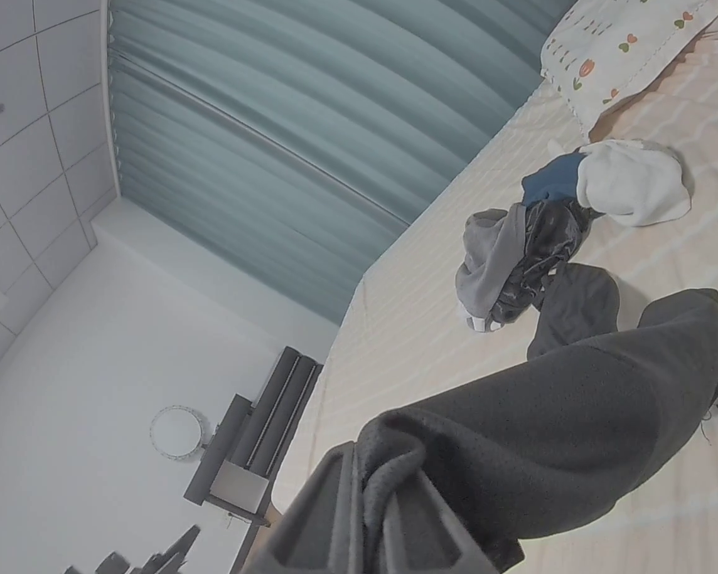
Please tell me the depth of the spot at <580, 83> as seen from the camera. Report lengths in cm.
56 centimetres
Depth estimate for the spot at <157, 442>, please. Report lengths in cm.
259 centimetres
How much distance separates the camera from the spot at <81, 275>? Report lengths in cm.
282 centimetres
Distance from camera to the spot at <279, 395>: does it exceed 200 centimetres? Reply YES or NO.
YES
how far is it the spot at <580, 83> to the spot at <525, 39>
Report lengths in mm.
899 millimetres
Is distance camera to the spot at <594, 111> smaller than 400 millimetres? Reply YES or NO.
NO
